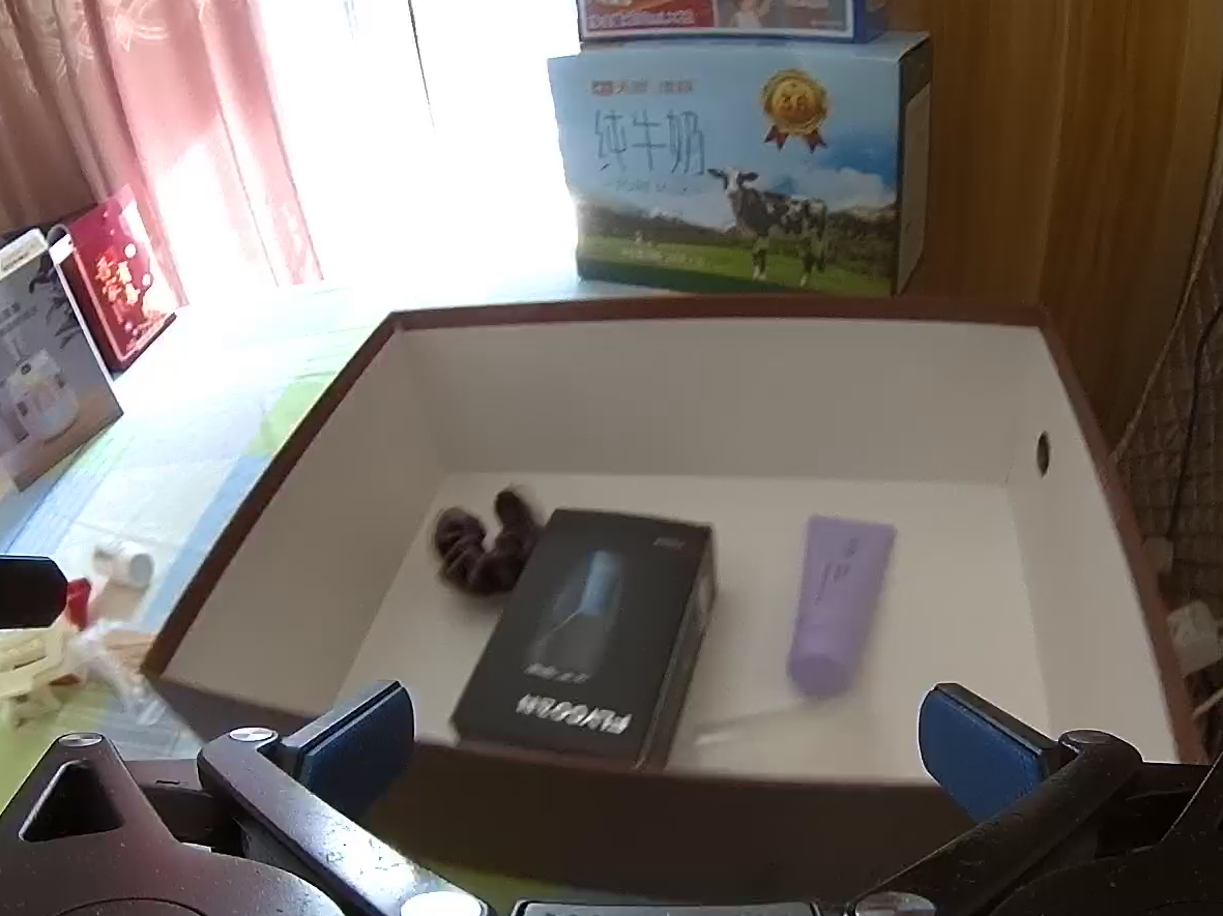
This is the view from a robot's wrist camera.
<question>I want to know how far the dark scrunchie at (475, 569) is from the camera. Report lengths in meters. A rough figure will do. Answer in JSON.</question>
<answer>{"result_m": 0.36}</answer>
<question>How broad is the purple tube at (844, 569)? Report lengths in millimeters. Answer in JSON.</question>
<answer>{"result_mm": 35}</answer>
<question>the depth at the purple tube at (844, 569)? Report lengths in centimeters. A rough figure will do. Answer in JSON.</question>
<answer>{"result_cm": 35}</answer>
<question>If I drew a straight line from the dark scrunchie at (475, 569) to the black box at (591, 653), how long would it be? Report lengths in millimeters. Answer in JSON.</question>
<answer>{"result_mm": 89}</answer>
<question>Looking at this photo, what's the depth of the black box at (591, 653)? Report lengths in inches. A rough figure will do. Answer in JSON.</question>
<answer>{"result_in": 12}</answer>
